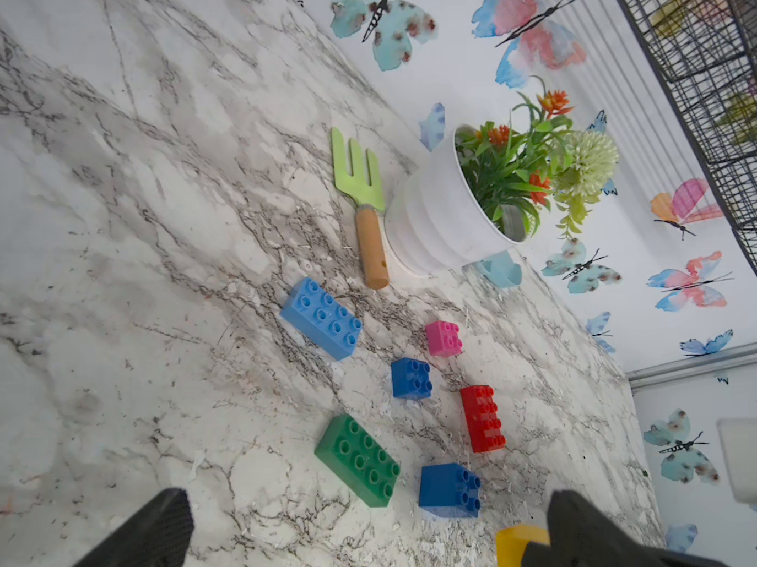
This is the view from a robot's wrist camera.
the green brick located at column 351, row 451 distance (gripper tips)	0.18 metres
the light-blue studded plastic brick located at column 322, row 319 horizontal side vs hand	left
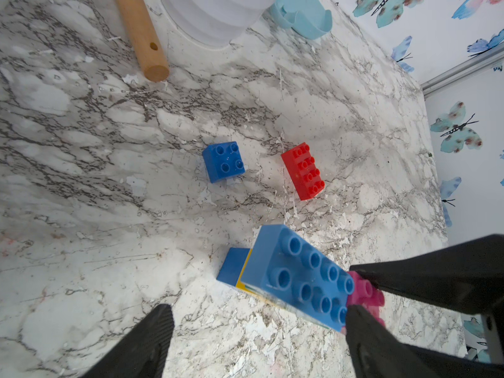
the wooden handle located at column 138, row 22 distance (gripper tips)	0.22 metres
